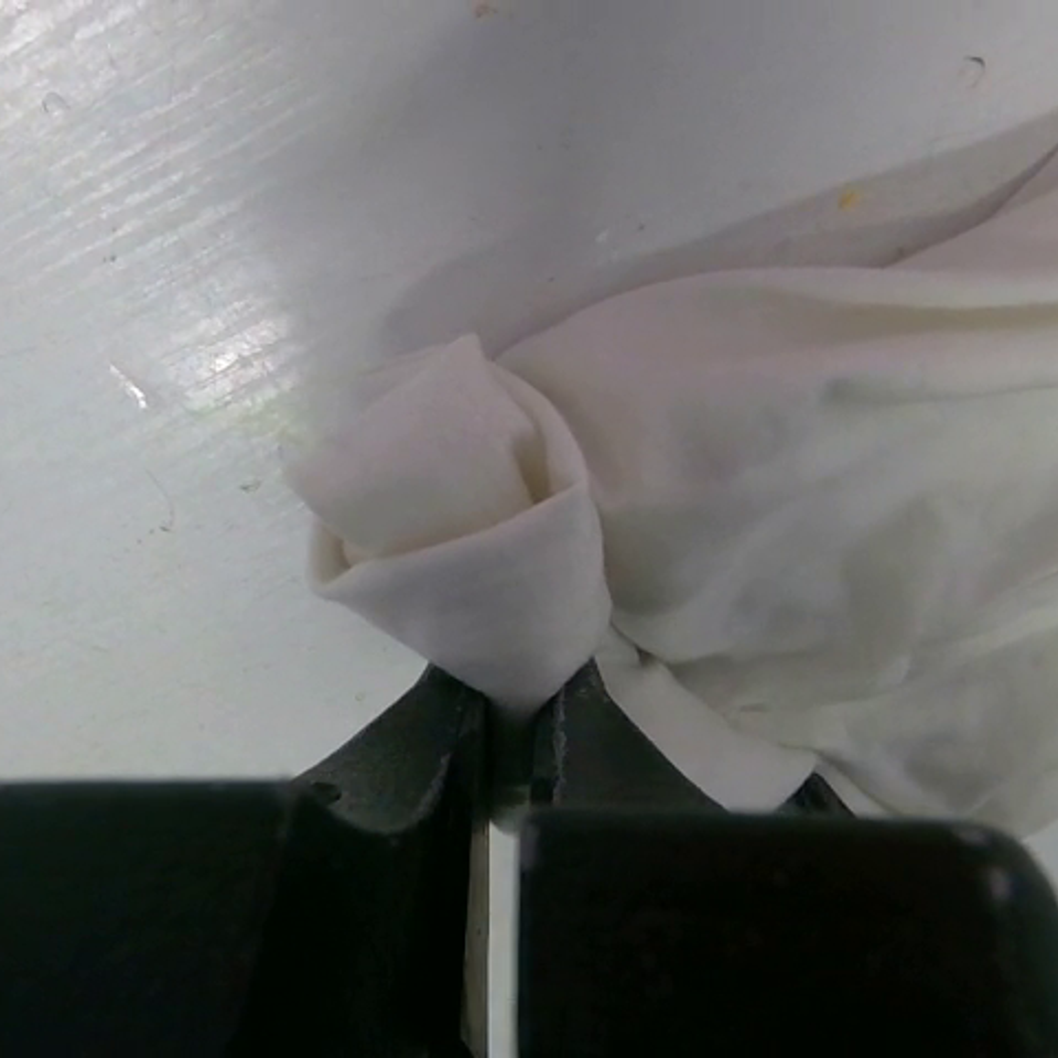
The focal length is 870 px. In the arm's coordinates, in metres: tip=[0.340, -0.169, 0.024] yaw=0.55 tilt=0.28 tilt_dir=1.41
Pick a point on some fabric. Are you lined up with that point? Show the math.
Fabric: pixel (913, 527)
Where the gripper would land: (519, 578)
Error right in the picture: about 0.075 m
Error up in the picture: about 0.006 m
Picture right, in the arm's axes = (cos(yaw), sin(yaw)) = (cos(0.55), sin(0.55)) = (0.853, 0.523)
Picture up, in the arm's axes = (-sin(yaw), cos(yaw)) = (-0.523, 0.853)
Move = error right * picture right + error up * picture up = 0.075 * (0.853, 0.523) + 0.006 * (-0.523, 0.853) = (0.061, 0.044) m
Target = tip + move = (0.340, -0.169) + (0.061, 0.044) = (0.401, -0.125) m
Length of the move = sqrt(0.061^2 + 0.044^2) = 0.075 m
Lined up (within 0.02 m)? 0.075 >= 0.02, so no
